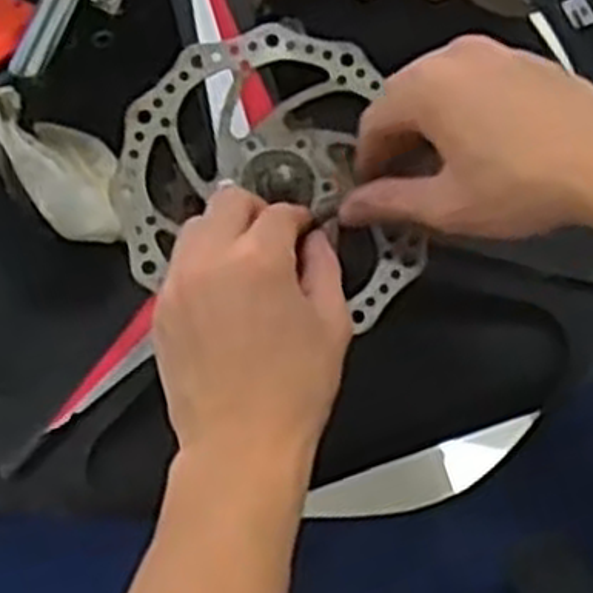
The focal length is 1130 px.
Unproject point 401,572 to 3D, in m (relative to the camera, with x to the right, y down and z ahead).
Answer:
(0.047, 0.123, 0.503)

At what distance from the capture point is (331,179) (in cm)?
54.4

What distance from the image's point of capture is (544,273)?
60.3cm

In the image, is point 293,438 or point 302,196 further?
point 302,196

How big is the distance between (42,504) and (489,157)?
0.934ft

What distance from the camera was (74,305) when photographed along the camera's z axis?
0.63 m

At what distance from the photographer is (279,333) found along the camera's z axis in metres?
0.45

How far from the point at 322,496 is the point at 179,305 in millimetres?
464

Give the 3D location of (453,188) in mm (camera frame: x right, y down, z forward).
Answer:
(65, -45, 466)

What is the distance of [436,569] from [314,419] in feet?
0.33

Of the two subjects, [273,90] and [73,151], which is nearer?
[273,90]

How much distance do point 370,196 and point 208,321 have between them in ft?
0.34

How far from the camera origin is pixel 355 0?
76.1 centimetres

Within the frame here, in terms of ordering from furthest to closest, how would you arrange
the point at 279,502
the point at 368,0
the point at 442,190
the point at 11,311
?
the point at 368,0
the point at 11,311
the point at 442,190
the point at 279,502

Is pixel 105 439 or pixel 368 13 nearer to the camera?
pixel 105 439

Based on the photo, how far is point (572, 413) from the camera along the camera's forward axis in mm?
593

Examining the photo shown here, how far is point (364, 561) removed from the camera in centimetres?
51.4

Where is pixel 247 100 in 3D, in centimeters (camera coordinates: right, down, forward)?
(-2.5, -10.1, 58.3)

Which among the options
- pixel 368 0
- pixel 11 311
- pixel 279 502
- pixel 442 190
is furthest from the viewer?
pixel 368 0

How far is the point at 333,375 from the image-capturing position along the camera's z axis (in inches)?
18.48

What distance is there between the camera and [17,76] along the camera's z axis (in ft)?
2.16

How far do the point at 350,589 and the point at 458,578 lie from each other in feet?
0.16

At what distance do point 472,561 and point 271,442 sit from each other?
123 millimetres
